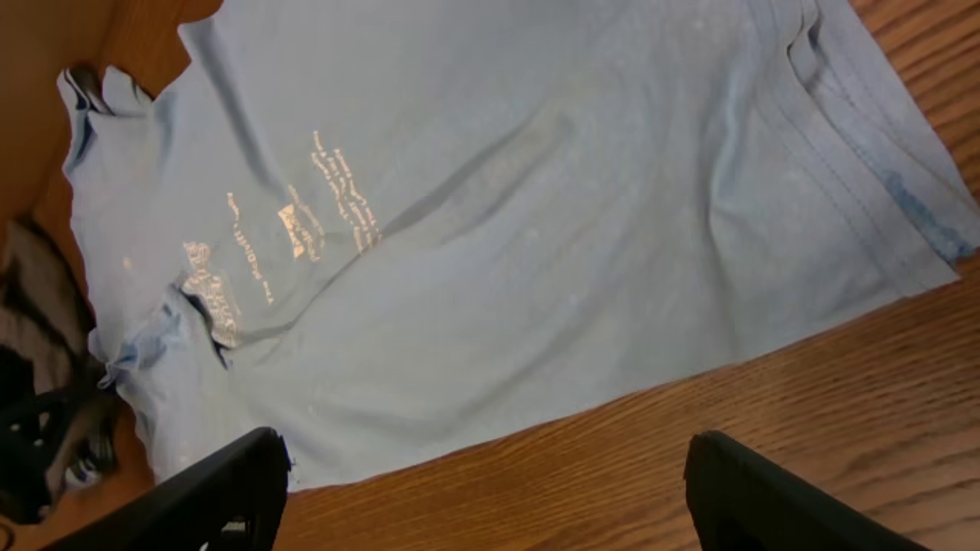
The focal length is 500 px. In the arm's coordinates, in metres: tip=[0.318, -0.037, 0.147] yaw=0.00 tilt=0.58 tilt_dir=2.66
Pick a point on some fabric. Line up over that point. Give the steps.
Fabric: pixel (457, 215)
Going straight down, the gripper lands at: (659, 300)
Offset right in the picture ≈ -0.112 m
Offset up in the picture ≈ 0.035 m
Picture right, in the arm's axes = (cos(yaw), sin(yaw)) = (cos(0.00), sin(0.00)) = (1.000, 0.000)
Picture up, in the arm's axes = (-sin(yaw), cos(yaw)) = (0.000, 1.000)
Move = offset right × picture right + offset up × picture up = -0.112 × (1.000, 0.000) + 0.035 × (0.000, 1.000) = (-0.112, 0.035) m
Target = tip + move = (0.318, -0.037) + (-0.112, 0.035) = (0.206, -0.002) m
Distance to move = √((-0.112)² + 0.035²) = 0.117 m
Lined up already (within 0.02 m)? 0.117 ≥ 0.02, so no
